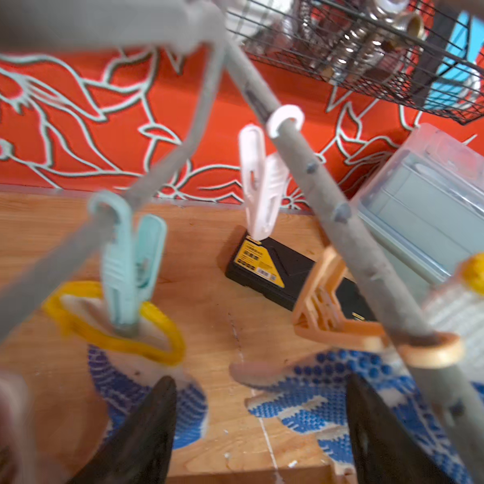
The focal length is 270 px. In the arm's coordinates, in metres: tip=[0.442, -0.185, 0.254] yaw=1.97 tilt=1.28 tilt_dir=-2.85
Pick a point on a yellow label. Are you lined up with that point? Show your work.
Yellow label: at (254, 257)
Spot straight below the gripper: (180, 475)
Error right in the picture ≈ 0.060 m
Error up in the picture ≈ 0.235 m
Picture right, in the arm's axes = (cos(yaw), sin(yaw)) = (cos(1.97), sin(1.97)) = (-0.389, 0.921)
Picture up, in the arm's axes = (-sin(yaw), cos(yaw)) = (-0.921, -0.389)
Move = error right * picture right + error up * picture up = 0.060 * (-0.389, 0.921) + 0.235 * (-0.921, -0.389) = (-0.240, -0.036) m
New position = tip + move = (0.442, -0.185) + (-0.240, -0.036) = (0.202, -0.221) m
Distance to move = sqrt((-0.240)^2 + (-0.036)^2) = 0.243 m
Lined up (within 0.02 m)? 0.243 >= 0.02, so no
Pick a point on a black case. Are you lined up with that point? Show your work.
Black case: at (289, 270)
Spot straight below the gripper: (180, 475)
Error right in the picture ≈ 0.115 m
Error up in the picture ≈ 0.225 m
Picture right, in the arm's axes = (cos(yaw), sin(yaw)) = (cos(1.97), sin(1.97)) = (-0.389, 0.921)
Picture up, in the arm's axes = (-sin(yaw), cos(yaw)) = (-0.921, -0.389)
Move = error right * picture right + error up * picture up = 0.115 * (-0.389, 0.921) + 0.225 * (-0.921, -0.389) = (-0.252, 0.018) m
New position = tip + move = (0.442, -0.185) + (-0.252, 0.018) = (0.190, -0.167) m
Distance to move = sqrt((-0.252)^2 + 0.018^2) = 0.253 m
Lined up (within 0.02 m)? 0.253 >= 0.02, so no
